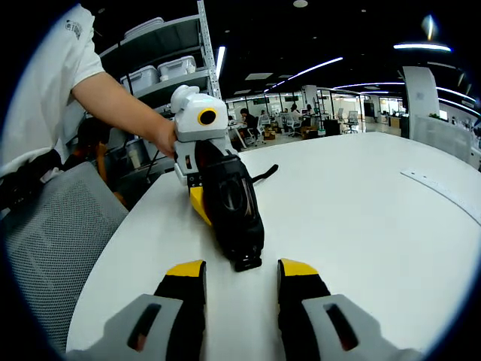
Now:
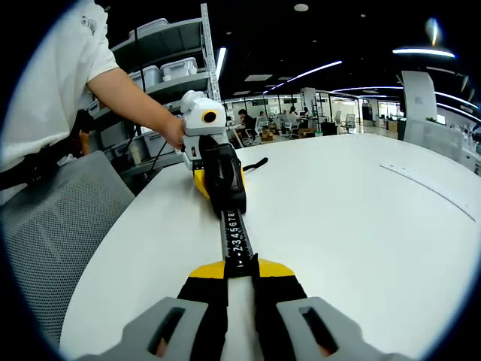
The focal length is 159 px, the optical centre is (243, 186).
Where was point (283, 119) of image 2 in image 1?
[285, 118]
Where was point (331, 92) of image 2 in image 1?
[333, 89]
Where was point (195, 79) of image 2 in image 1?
[193, 78]
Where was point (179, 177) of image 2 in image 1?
[176, 187]
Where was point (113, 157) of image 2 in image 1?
[111, 162]
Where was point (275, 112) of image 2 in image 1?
[276, 110]
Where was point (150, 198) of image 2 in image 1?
[144, 215]
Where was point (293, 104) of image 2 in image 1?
[294, 102]
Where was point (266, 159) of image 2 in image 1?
[276, 166]
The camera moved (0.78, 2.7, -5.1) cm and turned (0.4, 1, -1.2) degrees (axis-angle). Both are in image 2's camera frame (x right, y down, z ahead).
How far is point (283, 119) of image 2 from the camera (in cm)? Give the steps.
Match in image 1: (285, 118)
Lens distortion: too large to triangulate
Depth ~ 490.4 cm
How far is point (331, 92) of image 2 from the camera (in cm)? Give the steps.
Match in image 1: (333, 89)
Lens distortion: too large to triangulate
Depth ~ 473.1 cm
